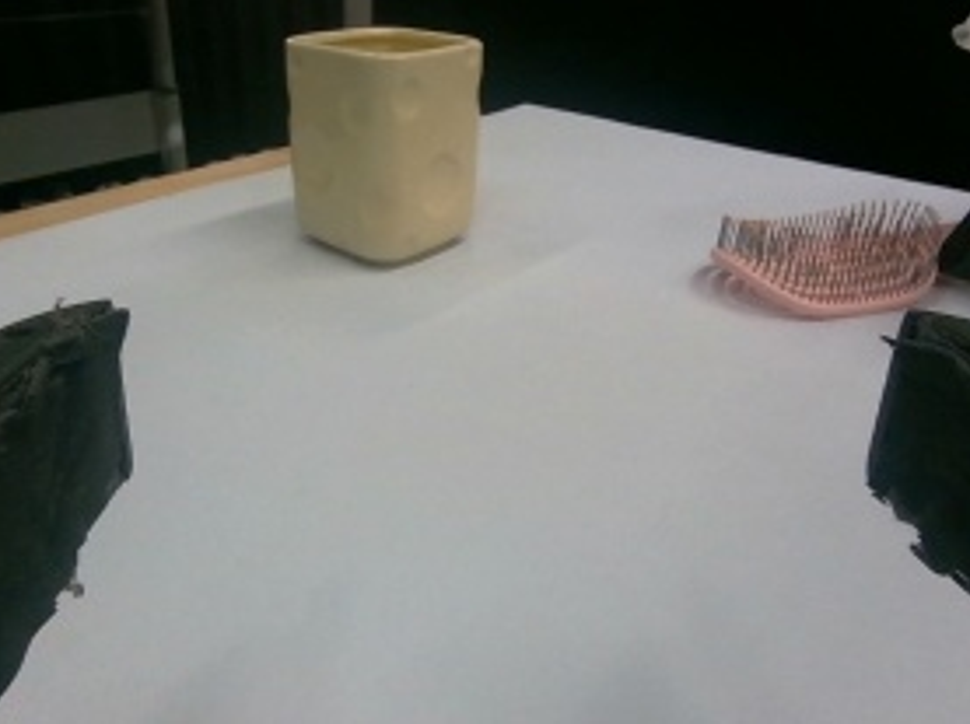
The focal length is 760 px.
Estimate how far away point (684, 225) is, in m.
0.47
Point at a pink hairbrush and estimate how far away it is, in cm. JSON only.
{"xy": [842, 260], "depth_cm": 39.6}
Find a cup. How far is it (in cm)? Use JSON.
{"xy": [383, 82], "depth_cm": 35.4}
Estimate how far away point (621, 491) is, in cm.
25.1
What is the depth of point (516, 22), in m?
1.44
